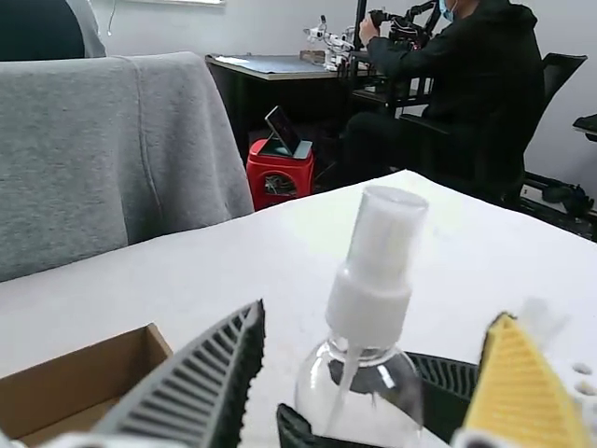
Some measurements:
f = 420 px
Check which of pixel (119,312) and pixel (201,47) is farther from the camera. Pixel (201,47)
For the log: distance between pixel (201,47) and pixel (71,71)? 222.0 cm
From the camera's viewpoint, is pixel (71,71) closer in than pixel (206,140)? Yes
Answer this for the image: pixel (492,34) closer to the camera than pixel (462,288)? No
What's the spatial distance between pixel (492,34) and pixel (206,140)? 123.3 cm
